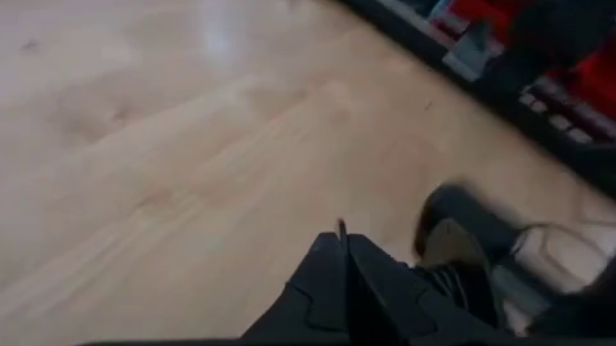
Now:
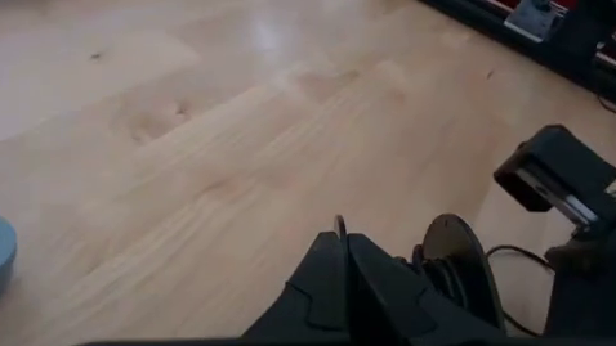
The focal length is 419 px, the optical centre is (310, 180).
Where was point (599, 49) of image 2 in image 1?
[526, 91]
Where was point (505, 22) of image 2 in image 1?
[446, 56]
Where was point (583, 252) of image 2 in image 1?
moved
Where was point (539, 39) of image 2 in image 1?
[475, 75]
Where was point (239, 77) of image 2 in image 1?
[184, 85]
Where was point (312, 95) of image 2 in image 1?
[259, 111]
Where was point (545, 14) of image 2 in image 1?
[481, 53]
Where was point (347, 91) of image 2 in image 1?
[293, 110]
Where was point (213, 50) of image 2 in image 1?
[159, 54]
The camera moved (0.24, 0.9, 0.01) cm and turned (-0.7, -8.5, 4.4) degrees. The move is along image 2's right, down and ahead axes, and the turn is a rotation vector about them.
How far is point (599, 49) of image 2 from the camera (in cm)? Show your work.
Same point in image 1: (526, 91)
Lens distortion: small
Without the rotation = (526, 91) rotated by (0.7, 8.5, -4.4) degrees = (604, 57)
Parallax in y = 57 - 49 = 8 px, too small to triangulate
Depth: about 50.7 cm
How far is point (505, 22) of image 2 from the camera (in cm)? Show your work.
Same point in image 1: (446, 56)
Lens distortion: small
Without the rotation = (446, 56) rotated by (0.7, 8.5, -4.4) degrees = (508, 29)
Parallax in y = 29 - 22 = 7 px, too small to triangulate
Depth: about 50.9 cm
